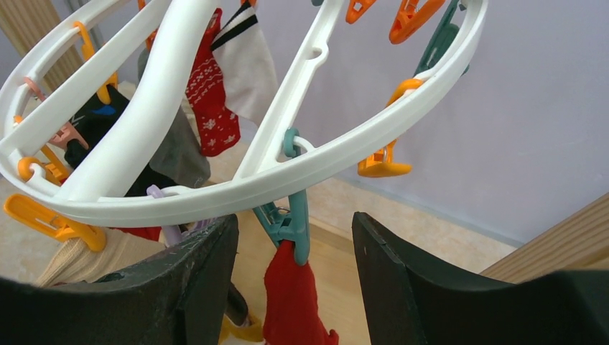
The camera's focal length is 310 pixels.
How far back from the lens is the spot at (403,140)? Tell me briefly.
25 inches or so.
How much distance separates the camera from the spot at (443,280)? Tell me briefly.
Roughly 3 inches.
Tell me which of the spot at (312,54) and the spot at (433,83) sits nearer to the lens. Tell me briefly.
the spot at (433,83)
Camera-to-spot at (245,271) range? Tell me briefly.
About 22 inches from the camera.
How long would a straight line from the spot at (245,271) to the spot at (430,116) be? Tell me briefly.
approx 18 inches
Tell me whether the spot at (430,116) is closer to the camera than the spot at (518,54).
No.
